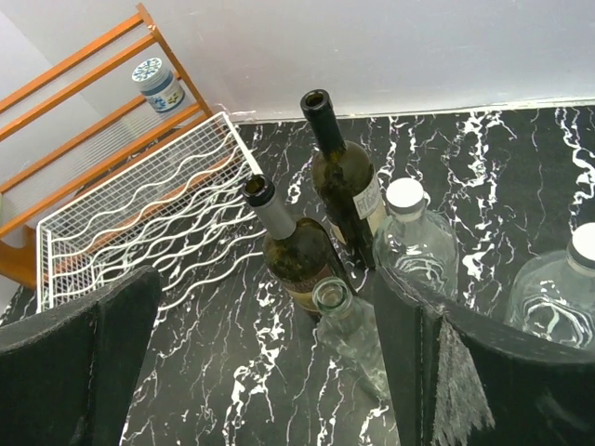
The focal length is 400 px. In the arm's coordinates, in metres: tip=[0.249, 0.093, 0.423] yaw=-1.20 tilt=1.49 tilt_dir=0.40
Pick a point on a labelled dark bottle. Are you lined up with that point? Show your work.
Labelled dark bottle: at (302, 259)
Spot straight below the gripper: (405, 432)
Gap right in the picture ≈ -0.054 m
Gap up in the picture ≈ 0.137 m
Picture right, in the arm's axes = (cos(yaw), sin(yaw)) = (cos(-1.20), sin(-1.20)) = (0.362, -0.932)
Picture up, in the arm's axes = (-sin(yaw), cos(yaw)) = (0.932, 0.362)
Move = gap right × picture right + gap up × picture up = -0.054 × (0.362, -0.932) + 0.137 × (0.932, 0.362) = (0.108, 0.100) m
New position = tip + move = (0.249, 0.093) + (0.108, 0.100) = (0.357, 0.193) m
Length of the move = √(0.108² + 0.100²) = 0.147 m
Lined up (within 0.02 m)? 0.147 ≥ 0.02, so no
